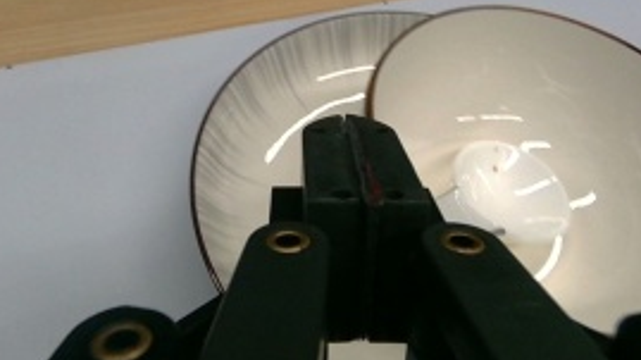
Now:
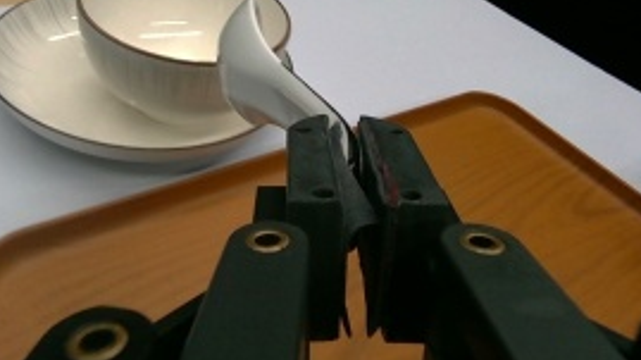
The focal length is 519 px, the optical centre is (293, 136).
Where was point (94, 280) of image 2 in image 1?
out of view
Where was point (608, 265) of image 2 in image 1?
out of view
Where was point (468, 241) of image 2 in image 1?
on the gripper
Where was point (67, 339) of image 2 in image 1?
on the gripper
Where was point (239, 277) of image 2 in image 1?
on the gripper
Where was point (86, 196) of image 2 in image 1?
out of view
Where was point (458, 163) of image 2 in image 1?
out of view
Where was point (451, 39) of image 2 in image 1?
out of view
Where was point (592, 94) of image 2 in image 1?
out of view
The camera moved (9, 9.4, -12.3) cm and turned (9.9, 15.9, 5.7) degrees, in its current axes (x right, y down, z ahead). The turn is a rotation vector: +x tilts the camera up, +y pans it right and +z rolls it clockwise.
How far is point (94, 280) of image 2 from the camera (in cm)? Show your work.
In image 1: out of view, so can't triangulate
Depth ≈ 22.4 cm
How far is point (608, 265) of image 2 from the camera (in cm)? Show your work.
In image 1: out of view, so can't triangulate
Depth ≈ 30.3 cm
